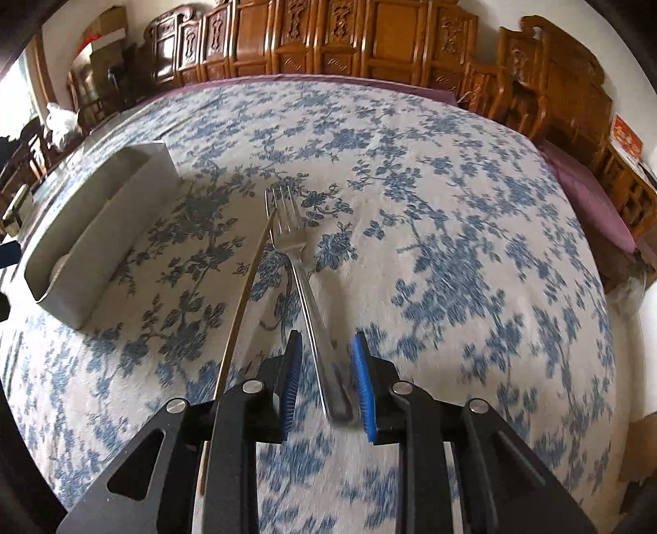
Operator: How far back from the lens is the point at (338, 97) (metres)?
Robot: 0.376m.
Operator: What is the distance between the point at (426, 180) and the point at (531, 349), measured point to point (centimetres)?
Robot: 18.9cm.
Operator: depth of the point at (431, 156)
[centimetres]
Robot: 26.3cm.
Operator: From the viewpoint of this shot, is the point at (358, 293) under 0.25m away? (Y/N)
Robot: Y.
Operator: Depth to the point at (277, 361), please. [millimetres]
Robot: 95mm.
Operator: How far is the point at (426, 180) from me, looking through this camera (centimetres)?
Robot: 23.5cm.
